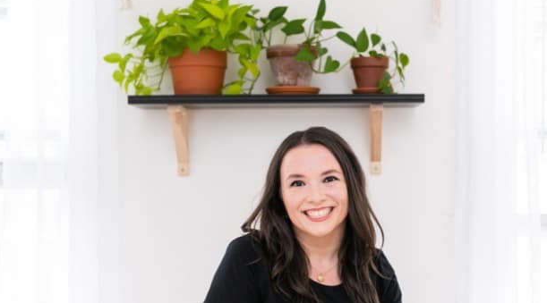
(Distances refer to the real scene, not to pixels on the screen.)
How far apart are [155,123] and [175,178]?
185mm

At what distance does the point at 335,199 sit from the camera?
1.88 metres

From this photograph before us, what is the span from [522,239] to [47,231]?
4.81 feet

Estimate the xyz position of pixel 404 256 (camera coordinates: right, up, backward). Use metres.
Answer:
(0.42, -0.34, -2.60)

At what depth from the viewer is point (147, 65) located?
262 cm

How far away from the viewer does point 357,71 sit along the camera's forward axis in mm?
2487

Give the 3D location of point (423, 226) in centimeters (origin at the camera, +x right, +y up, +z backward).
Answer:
(48, -24, -260)

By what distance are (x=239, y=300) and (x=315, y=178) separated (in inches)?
12.9

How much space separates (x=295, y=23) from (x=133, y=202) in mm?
764

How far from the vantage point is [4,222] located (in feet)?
8.33

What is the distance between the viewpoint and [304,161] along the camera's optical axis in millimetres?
1900

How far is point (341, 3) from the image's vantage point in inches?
103

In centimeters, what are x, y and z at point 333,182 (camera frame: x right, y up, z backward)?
(14, -7, -190)

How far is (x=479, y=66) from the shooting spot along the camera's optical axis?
2.54 meters

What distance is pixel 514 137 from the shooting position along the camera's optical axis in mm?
2506

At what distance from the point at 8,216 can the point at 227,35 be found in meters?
0.87

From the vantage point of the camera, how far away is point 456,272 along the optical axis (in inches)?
102

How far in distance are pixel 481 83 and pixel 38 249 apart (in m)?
1.44
